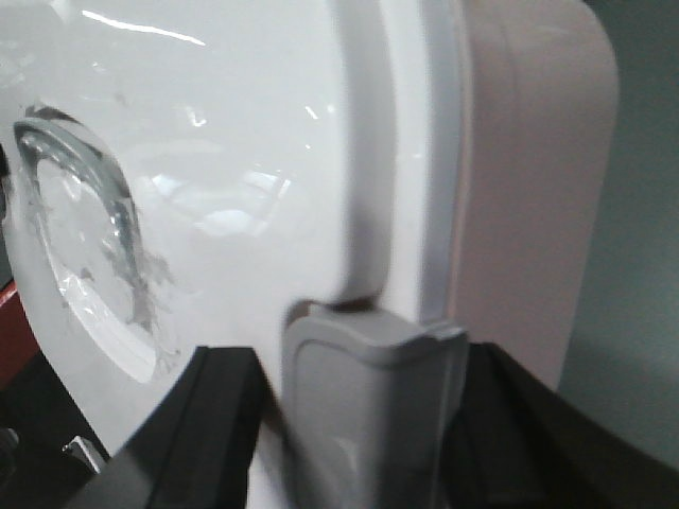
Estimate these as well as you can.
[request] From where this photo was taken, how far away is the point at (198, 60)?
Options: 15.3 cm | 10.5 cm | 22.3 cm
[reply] 10.5 cm
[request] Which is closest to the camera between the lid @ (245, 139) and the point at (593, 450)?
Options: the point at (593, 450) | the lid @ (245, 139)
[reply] the point at (593, 450)
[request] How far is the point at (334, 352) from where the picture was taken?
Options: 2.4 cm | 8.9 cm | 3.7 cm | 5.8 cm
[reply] 8.9 cm
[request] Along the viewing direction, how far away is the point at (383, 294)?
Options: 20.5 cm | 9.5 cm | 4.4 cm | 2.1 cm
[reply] 9.5 cm
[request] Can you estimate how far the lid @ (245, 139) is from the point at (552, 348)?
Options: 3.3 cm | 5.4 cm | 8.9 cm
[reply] 8.9 cm
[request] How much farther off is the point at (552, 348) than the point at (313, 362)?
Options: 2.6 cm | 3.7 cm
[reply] 3.7 cm
